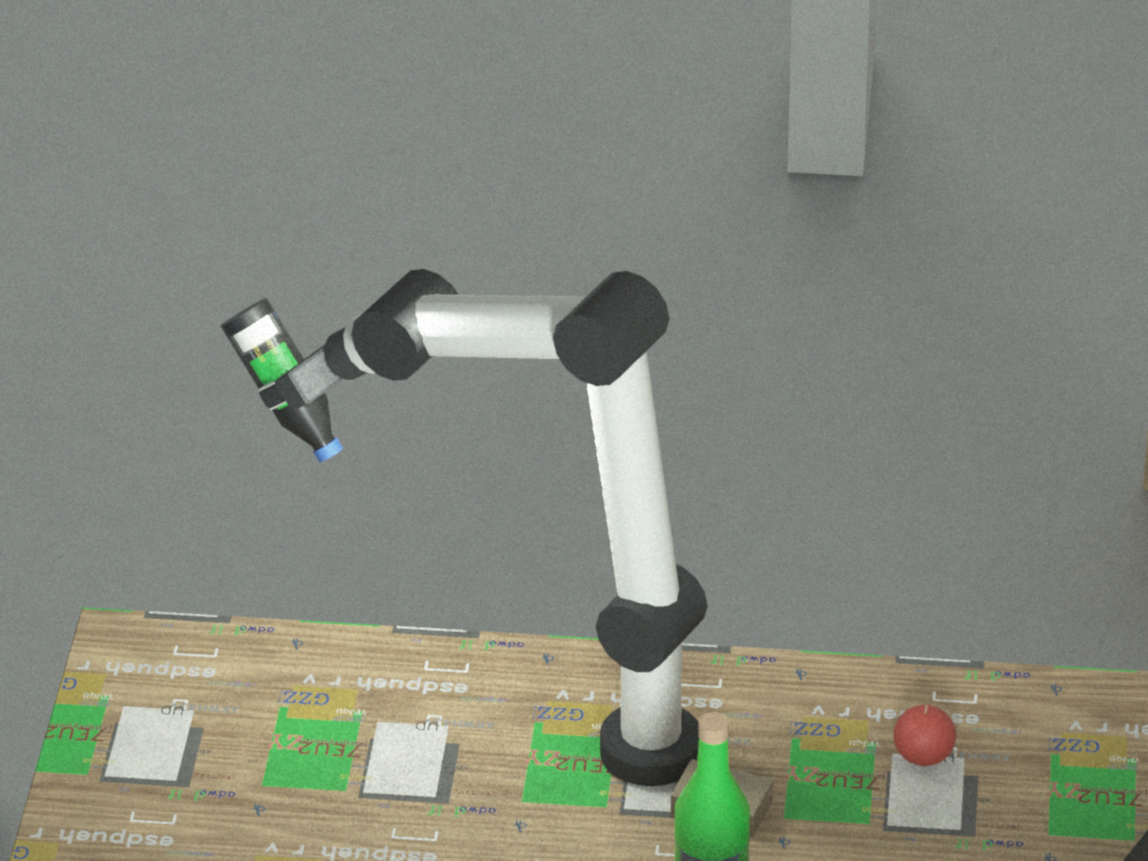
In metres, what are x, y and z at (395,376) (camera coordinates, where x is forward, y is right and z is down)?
(5.124, -0.187, -0.057)

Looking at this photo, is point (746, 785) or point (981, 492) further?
point (981, 492)

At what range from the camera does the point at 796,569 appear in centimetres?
657.4

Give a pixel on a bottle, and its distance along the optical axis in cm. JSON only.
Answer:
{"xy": [272, 362], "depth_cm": 525.5}

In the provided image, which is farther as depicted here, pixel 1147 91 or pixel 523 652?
pixel 1147 91

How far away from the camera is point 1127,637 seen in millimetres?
6456

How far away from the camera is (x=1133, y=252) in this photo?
717.3 centimetres

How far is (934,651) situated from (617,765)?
1266mm

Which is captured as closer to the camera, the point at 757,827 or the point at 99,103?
the point at 757,827

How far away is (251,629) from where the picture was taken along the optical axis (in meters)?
5.467

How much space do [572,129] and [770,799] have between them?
2390 mm

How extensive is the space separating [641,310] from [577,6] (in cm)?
282.1

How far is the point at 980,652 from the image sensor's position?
6.431 metres

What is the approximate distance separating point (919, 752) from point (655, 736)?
28.4cm

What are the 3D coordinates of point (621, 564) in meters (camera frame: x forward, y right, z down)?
(5.113, 0.050, 0.141)

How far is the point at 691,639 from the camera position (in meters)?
6.456

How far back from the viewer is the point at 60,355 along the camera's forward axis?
6.976 m

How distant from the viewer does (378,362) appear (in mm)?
5127
